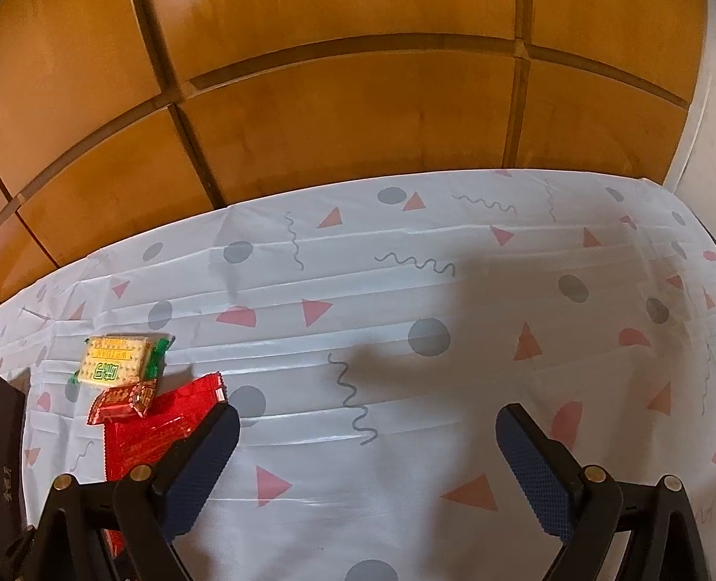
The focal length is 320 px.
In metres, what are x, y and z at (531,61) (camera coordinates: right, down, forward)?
(0.195, -0.269, 0.256)

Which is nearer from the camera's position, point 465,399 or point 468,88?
point 465,399

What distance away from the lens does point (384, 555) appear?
0.133 meters

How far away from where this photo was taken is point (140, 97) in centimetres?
24.5

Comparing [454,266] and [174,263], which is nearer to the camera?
[454,266]

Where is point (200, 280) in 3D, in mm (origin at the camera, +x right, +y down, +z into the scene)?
(-151, -11, 280)

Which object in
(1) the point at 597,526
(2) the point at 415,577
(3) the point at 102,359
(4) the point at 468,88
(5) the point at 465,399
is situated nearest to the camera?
(1) the point at 597,526

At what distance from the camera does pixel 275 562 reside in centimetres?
13.2

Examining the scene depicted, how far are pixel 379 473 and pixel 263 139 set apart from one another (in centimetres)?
34.4

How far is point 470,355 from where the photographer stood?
0.684 ft

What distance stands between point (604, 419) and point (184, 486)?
0.241m

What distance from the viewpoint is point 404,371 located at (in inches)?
8.14

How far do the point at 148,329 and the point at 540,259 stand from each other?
1.205ft

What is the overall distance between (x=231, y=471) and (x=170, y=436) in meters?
0.050

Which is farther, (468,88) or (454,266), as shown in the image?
(468,88)

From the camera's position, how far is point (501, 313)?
226 millimetres

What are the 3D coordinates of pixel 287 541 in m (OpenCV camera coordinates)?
(-0.043, 0.147, 0.142)

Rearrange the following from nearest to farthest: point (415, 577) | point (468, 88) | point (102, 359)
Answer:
1. point (415, 577)
2. point (102, 359)
3. point (468, 88)

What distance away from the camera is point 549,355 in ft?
0.652

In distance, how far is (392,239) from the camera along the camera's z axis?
28.6cm

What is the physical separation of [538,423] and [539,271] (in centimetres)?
13.5

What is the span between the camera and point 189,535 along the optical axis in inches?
5.56

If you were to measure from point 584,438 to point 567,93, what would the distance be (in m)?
0.388
